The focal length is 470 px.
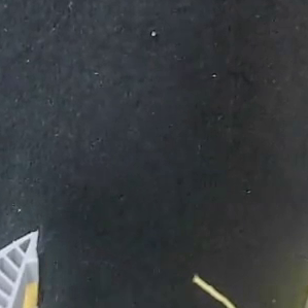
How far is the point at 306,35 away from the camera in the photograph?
0.698ft

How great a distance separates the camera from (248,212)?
0.648 ft

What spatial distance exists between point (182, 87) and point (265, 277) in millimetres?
85

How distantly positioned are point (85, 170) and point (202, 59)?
0.067 metres

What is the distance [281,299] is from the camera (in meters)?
0.199

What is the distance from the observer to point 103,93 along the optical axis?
18.4cm

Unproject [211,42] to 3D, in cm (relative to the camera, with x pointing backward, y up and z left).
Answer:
(-20.0, 4.6, -2.3)

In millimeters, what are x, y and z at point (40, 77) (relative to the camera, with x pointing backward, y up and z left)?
(-176, 29, 43)

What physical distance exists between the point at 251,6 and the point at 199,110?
0.051 meters

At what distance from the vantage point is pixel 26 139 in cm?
17.2

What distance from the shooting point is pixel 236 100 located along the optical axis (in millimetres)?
200

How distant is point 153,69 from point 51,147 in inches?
2.05

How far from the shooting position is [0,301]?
0.311 feet

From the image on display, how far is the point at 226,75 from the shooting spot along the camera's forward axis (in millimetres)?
200

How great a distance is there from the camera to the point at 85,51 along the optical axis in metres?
0.183

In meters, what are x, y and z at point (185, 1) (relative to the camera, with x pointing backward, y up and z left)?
(-0.198, 0.062, -0.012)

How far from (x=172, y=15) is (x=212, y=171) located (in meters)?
0.066
